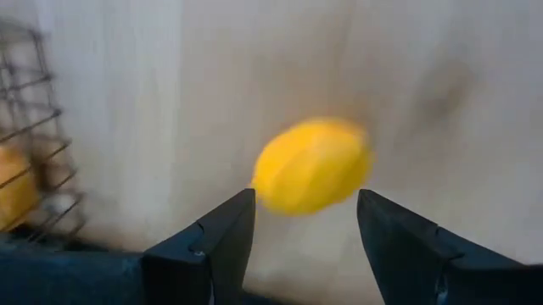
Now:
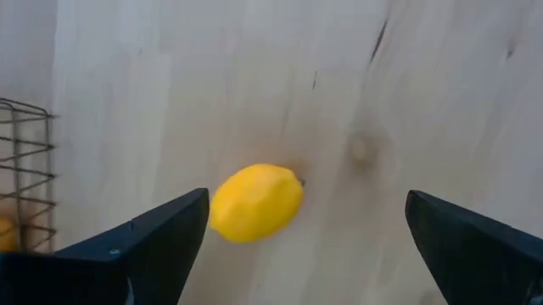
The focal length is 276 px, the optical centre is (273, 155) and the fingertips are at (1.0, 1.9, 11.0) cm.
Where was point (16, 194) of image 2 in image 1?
[27, 131]
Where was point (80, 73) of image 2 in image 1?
out of view
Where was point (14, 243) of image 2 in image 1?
[38, 181]
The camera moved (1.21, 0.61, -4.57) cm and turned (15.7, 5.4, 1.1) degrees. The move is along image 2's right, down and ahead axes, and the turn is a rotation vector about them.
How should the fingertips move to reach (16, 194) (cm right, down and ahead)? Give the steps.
Match in image 1: (27, 131)
Lens distortion: small
Without the rotation = (27, 131) rotated by (-15.7, -5.4, -1.1) degrees = (-29, 214)
Shift in x = -29 - 16 = -45 px
Pixels from centre = -29 - 273 = -302 px
Depth = (focal length * move right - pixels from centre * move ahead) / shift = (276 * 1.21 - (-302) * (-4.57)) / (-45) = (333.96 - 1380.14) / (-45) = -1046.18 / (-45) = 23.2 cm
Right of the camera: about -22.0 cm
Down from the camera: about 3.4 cm
Offset = (right, down, depth) - fingertips = (-22.0, 3.4, 23.2) - (1.0, 1.9, 11.0) = (-23.0, 1.5, 12.2) cm
Between the fingers? no
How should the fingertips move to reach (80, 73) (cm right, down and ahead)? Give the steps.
Match in image 1: out of view, so can't triangulate
Depth by eye: about 20.9 cm
Right of the camera: about -14.9 cm
Down from the camera: about -6.3 cm
Offset = (right, down, depth) - fingertips = (-14.9, -6.3, 20.9) - (1.0, 1.9, 11.0) = (-15.9, -8.2, 9.9) cm
Between the fingers? no
